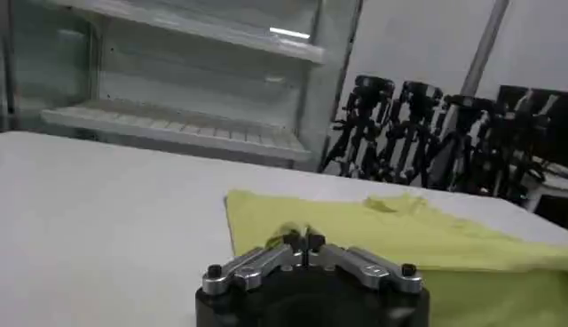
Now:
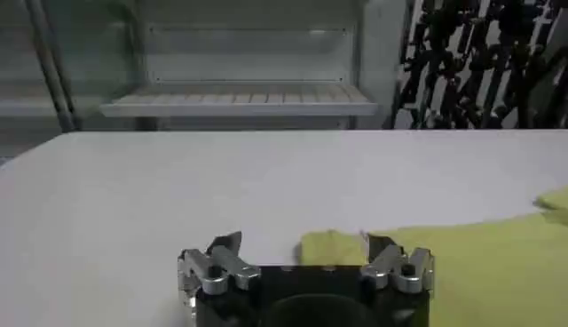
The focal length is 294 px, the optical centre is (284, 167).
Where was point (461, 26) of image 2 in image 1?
[381, 102]
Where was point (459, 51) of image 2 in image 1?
[377, 121]
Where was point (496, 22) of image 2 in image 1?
[407, 105]
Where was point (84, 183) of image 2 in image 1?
[37, 177]
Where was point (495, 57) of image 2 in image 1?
[406, 130]
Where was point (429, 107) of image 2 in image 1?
[354, 163]
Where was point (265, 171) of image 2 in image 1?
[205, 189]
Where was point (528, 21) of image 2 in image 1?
[429, 108]
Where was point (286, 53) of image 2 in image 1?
[238, 96]
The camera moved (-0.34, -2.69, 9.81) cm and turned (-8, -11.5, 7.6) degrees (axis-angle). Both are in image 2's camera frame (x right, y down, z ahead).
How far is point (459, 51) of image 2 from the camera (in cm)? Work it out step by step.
Same point in image 1: (377, 121)
Lens distortion: small
With the camera's turn undone = (377, 121) rotated by (8, 11.5, -7.6) degrees = (441, 54)
Disparity in x = 441 − 459 = -18 px
Pixels from centre = 441 − 284 = 157 px
Depth = (focal length × move right − pixels from centre × move ahead) ÷ disparity = (294 × (-0.34) − 157 × 9.81) ÷ (-18) = (-99.96 − 1540.17) ÷ (-18) = -1640.13 ÷ (-18) = 91.1 cm
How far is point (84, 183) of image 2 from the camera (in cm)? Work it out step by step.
Same point in image 1: (37, 177)
Lens distortion: small
With the camera's turn undone = (37, 177) rotated by (8, 11.5, -7.6) degrees = (125, 162)
Disparity in x = 125 − 84 = 41 px
Pixels from centre = 125 − 284 = -159 px
Depth = (focal length × move right − pixels from centre × move ahead) ÷ disparity = (294 × (-0.34) − (-159) × 9.81) ÷ 41 = (-99.96 − (-1559.79)) ÷ 41 = 1459.83 ÷ 41 = 35.6 cm
